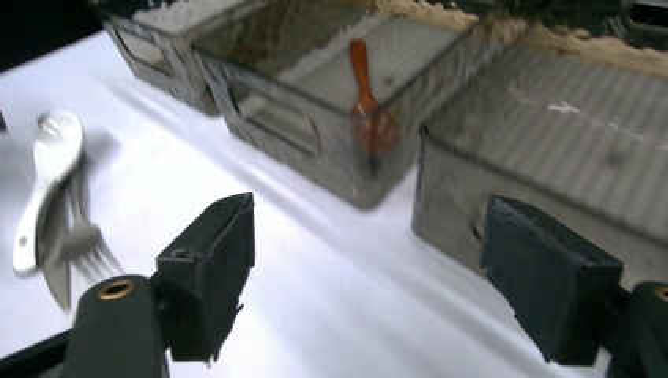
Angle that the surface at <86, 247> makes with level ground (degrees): 6 degrees
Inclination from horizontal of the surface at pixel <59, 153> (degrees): 17 degrees
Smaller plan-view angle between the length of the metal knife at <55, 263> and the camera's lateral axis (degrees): 65 degrees
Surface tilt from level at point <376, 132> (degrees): 87 degrees
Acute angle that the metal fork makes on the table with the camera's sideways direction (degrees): 54 degrees
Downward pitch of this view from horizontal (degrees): 49 degrees
